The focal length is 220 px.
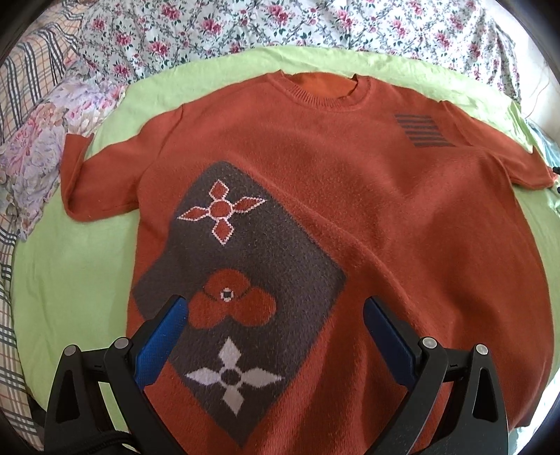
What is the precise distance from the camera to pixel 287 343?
0.127 meters

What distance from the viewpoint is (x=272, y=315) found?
0.452ft

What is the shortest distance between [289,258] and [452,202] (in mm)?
181

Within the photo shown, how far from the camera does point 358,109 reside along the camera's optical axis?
0.264m

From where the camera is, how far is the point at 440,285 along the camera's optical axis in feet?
0.442

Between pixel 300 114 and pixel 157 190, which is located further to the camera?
pixel 300 114

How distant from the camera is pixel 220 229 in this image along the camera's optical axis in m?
0.171

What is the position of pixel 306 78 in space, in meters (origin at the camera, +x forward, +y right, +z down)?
(0.280, 0.050, -0.252)

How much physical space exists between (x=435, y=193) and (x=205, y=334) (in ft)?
0.800

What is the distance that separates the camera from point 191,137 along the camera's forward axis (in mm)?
251

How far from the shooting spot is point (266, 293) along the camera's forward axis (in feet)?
0.478

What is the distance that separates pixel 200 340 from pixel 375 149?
0.813 ft

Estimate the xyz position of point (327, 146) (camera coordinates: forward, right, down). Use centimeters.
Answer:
(20.7, 5.4, -9.2)

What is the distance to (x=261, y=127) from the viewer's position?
0.756ft

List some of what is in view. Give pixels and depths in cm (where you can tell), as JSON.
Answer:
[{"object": "orange sweater", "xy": [350, 209], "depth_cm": 17.2}, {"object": "green sheet", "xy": [70, 280]}]

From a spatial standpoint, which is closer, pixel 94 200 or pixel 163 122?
pixel 94 200

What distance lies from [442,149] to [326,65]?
28.1 centimetres

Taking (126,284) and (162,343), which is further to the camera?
(126,284)
